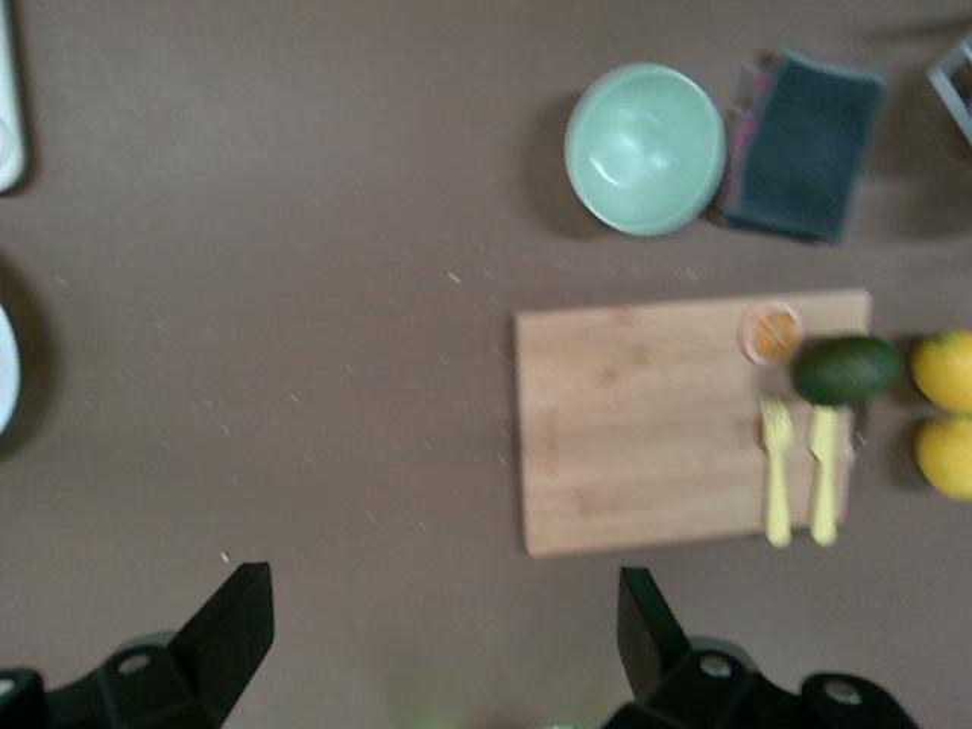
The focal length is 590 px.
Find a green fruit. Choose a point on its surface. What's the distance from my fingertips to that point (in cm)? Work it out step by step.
Where the fingertips would meet: pixel (451, 581), depth ≈ 16.4 cm
Green fruit: pixel (842, 371), depth ≈ 49.2 cm
Ahead = object depth − fingertip depth = 49.2 − 16.4 = 32.8 cm
Right of the fingertips ≈ 30.8 cm
Down from the fingertips ≈ -5.6 cm
Straight-line distance = √(ahead² + right² + down²) = √(32.8² + 30.8² + (-5.6)²) = 45.3 cm
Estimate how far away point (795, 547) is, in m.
0.61
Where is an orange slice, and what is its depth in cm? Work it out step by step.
Position in the image: (770, 327)
Opposite edges: (738, 333), (802, 333)
Span in the image = 802 − 738 = 64 px
True span ≈ 6.1 cm
Distance from the camera = focal length × true span ÷ span in the image = 590 × 6.1 ÷ 64 = 56.2 cm
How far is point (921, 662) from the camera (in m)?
0.67
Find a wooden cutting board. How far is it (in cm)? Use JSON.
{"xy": [640, 395], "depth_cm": 53.8}
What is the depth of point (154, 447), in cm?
51.7
